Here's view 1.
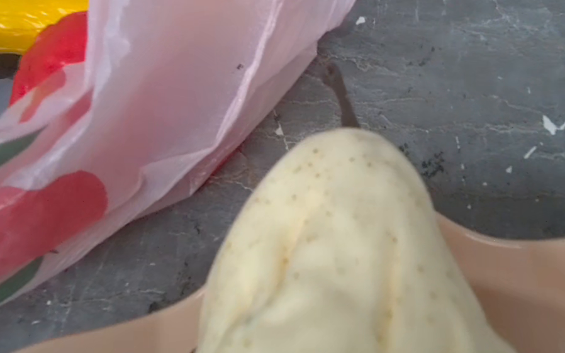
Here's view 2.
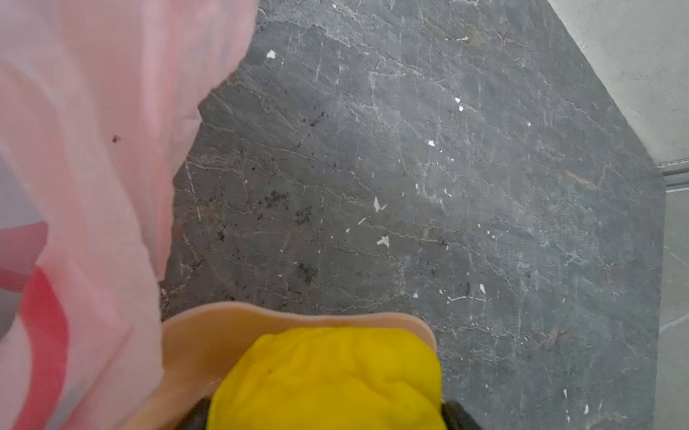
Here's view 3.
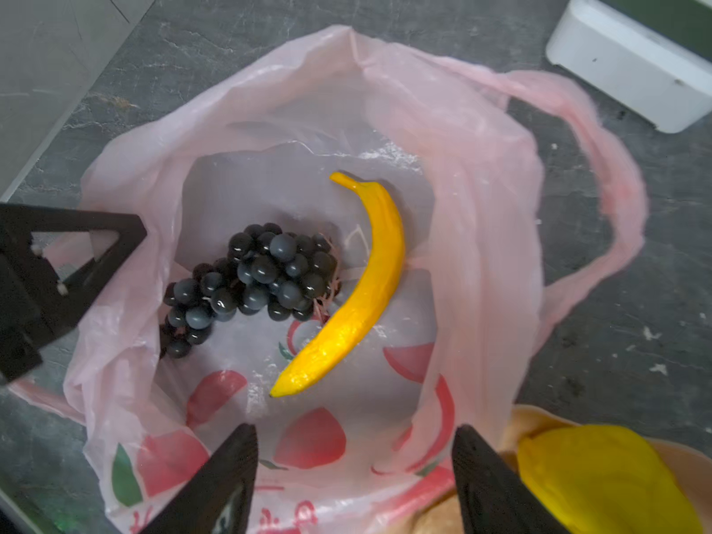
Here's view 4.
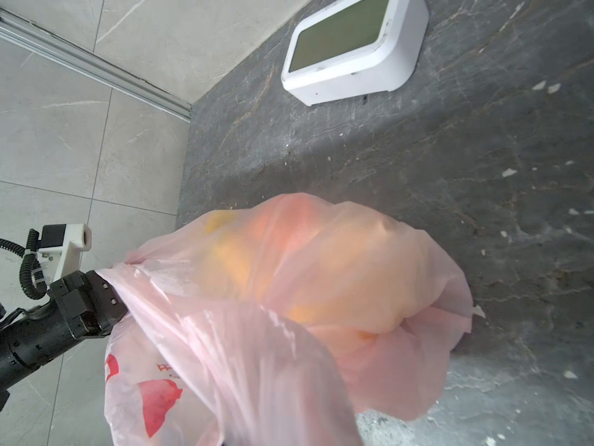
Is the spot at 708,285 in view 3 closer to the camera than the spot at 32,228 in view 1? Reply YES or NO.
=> NO
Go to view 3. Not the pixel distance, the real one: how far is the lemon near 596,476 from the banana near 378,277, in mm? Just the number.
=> 157
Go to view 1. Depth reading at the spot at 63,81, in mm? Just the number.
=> 152
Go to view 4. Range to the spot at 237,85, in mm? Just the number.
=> 476
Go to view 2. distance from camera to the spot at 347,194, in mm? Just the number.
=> 220
